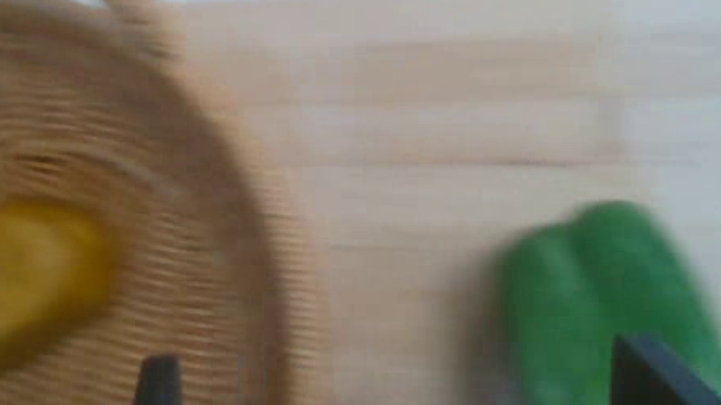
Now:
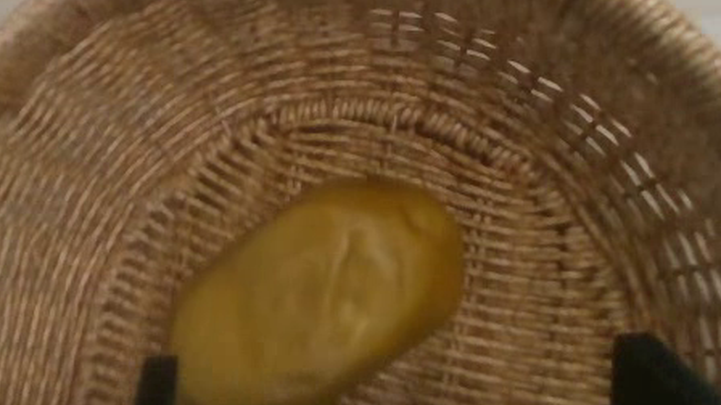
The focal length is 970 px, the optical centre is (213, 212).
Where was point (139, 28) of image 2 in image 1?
out of view
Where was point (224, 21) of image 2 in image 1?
out of view
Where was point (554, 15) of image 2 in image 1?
[164, 90]
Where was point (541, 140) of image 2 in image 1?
[189, 180]
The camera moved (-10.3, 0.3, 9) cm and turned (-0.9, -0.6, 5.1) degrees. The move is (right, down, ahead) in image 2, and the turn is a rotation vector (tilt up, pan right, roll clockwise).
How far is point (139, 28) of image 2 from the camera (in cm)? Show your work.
Match in image 1: out of view, so can't triangulate
Estimated depth ~ 29.5 cm
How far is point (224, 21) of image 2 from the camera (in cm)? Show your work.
Match in image 1: out of view, so can't triangulate
Estimated depth ~ 29.9 cm
